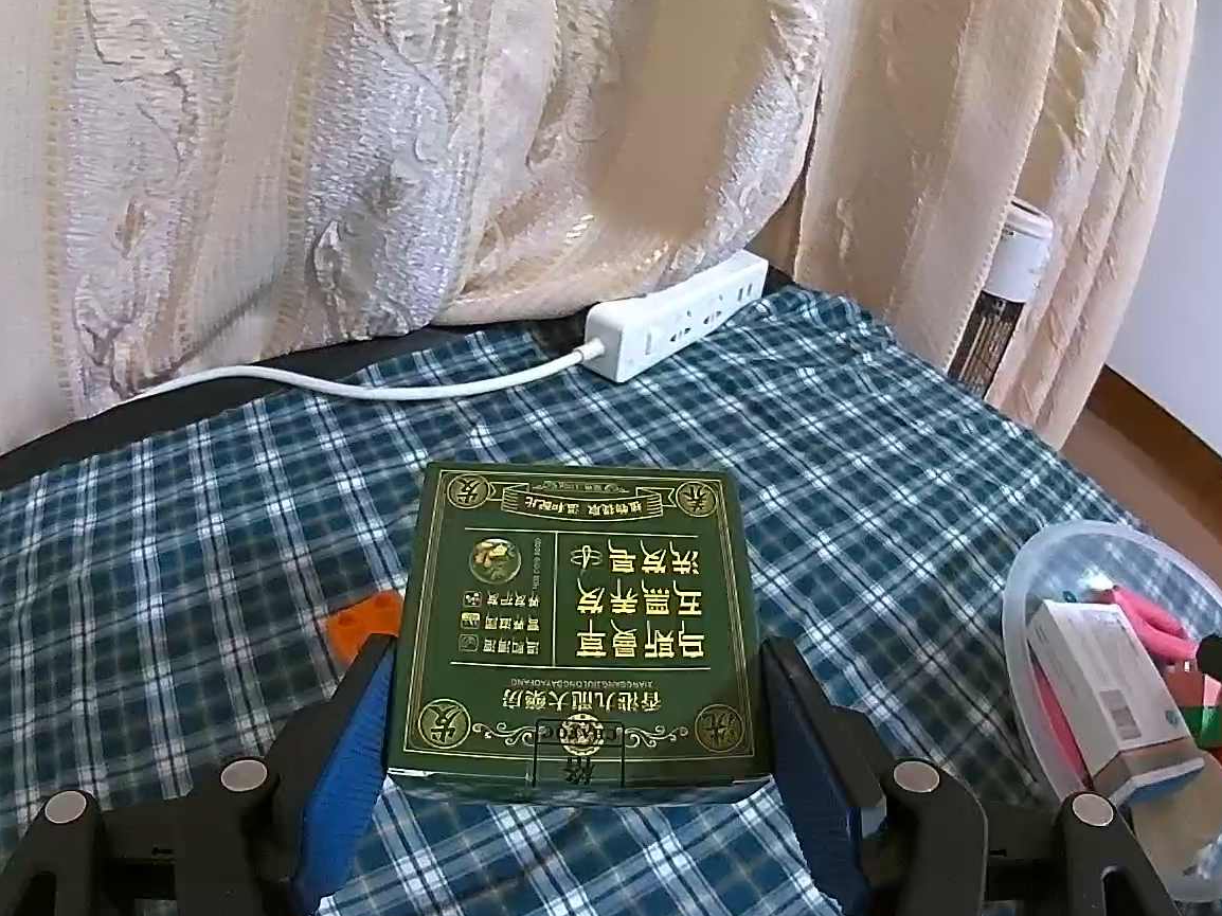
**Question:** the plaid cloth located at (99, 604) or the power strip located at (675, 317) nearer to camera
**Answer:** plaid cloth

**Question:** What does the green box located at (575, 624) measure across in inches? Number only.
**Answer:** 2.5

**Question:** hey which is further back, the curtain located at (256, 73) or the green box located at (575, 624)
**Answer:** curtain

